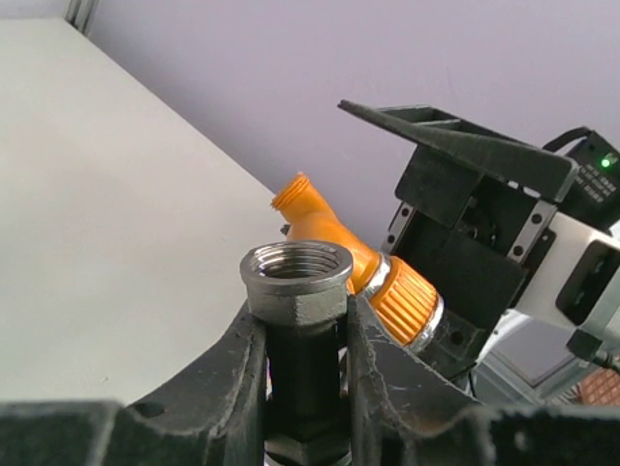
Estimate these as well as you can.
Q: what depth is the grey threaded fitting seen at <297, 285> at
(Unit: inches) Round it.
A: ~4 in
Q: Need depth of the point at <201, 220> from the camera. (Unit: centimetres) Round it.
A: ~71 cm
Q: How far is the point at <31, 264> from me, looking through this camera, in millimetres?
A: ~522 mm
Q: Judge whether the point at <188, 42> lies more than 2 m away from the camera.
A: No
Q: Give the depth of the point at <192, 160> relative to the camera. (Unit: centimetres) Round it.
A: ~80 cm
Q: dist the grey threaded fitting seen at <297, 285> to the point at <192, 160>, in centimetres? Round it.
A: ~72 cm
